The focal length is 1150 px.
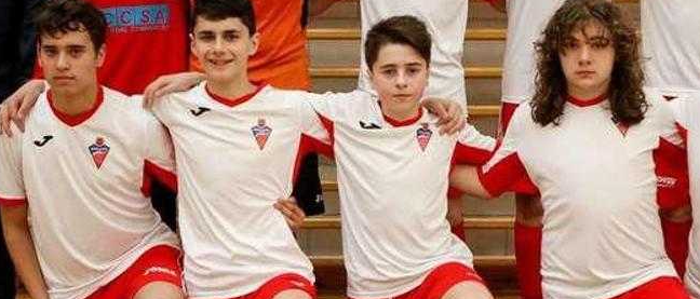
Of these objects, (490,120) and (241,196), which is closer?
(241,196)

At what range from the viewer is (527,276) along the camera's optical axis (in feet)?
11.6

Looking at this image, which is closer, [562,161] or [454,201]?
[562,161]

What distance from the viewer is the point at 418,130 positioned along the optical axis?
3.07 metres

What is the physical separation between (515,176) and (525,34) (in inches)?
25.9

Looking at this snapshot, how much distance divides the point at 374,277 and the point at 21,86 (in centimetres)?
123

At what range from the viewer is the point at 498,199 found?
4.81 metres

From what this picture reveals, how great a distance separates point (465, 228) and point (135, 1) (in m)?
1.72

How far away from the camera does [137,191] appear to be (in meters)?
3.17

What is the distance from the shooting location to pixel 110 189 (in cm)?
314

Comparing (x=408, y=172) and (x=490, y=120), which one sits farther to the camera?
(x=490, y=120)

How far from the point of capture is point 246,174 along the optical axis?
10.00 ft

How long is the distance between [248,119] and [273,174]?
0.16m

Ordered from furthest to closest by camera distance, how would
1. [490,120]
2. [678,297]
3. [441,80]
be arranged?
[490,120]
[441,80]
[678,297]

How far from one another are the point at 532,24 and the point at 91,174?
4.52 ft

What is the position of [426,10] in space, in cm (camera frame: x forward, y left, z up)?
(350, -23, 43)

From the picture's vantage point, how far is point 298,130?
10.2 ft

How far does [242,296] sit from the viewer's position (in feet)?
9.84

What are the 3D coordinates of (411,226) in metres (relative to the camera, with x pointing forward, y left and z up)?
(3.03, -0.16, -0.20)

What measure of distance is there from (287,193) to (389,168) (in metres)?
0.29

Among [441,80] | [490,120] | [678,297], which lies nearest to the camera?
[678,297]

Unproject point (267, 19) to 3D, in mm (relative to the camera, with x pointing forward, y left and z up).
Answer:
(3541, 251, 397)

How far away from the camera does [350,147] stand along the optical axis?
10.1 ft
